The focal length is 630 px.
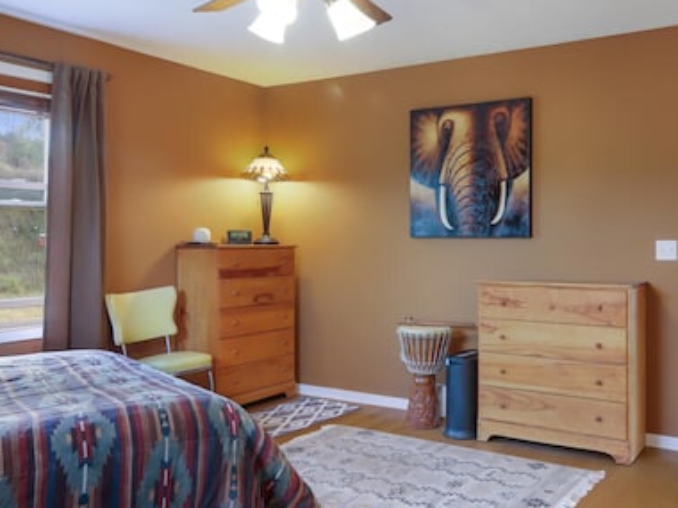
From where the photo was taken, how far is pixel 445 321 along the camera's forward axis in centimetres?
422

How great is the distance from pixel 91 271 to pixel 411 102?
2262 mm

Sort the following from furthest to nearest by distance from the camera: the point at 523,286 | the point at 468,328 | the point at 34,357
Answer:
the point at 468,328 > the point at 523,286 > the point at 34,357

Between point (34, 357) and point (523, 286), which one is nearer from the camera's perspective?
point (34, 357)

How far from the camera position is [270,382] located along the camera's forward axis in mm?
4606

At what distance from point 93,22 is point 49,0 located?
1.03 ft

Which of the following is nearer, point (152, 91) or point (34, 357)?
point (34, 357)

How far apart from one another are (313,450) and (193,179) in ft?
6.85

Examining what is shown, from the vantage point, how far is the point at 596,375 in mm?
3190

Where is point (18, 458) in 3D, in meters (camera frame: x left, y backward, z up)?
(0.79, -1.73, -0.51)

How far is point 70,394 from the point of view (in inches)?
86.1

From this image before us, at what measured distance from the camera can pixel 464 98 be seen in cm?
410

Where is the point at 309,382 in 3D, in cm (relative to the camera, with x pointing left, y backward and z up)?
(21, -490, -97)

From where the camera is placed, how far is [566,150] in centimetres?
371

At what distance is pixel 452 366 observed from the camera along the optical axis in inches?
147

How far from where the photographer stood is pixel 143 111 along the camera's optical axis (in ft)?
14.0

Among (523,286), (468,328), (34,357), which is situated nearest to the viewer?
(34,357)

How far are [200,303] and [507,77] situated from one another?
2466mm

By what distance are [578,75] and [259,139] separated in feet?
8.16

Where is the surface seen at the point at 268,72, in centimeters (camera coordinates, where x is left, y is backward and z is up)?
(49, -468, 131)

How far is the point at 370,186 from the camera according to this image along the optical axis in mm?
4570

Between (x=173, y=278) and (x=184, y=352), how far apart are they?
516 millimetres
